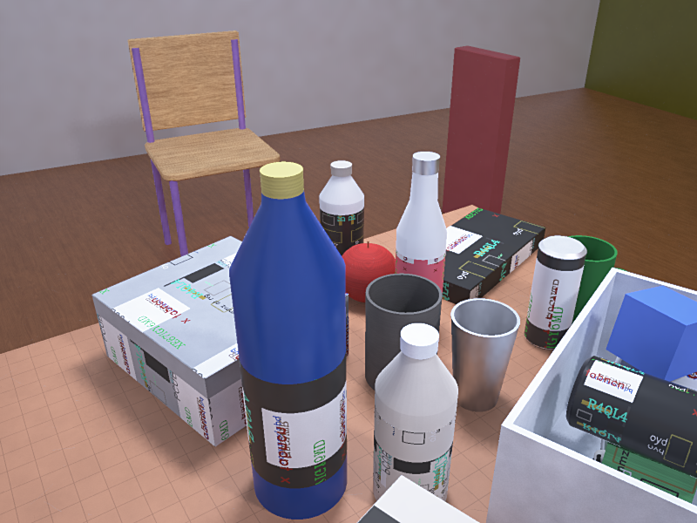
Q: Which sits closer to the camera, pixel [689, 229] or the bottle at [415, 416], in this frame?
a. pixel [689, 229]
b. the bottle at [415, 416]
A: b
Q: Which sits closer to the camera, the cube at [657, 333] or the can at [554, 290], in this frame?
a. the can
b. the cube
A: b
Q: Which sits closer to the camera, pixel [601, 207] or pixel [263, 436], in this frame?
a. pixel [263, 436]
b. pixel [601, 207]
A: a
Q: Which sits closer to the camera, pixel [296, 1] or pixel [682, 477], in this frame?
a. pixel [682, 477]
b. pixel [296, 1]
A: a
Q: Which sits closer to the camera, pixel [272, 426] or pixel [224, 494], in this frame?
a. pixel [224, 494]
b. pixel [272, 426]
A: b
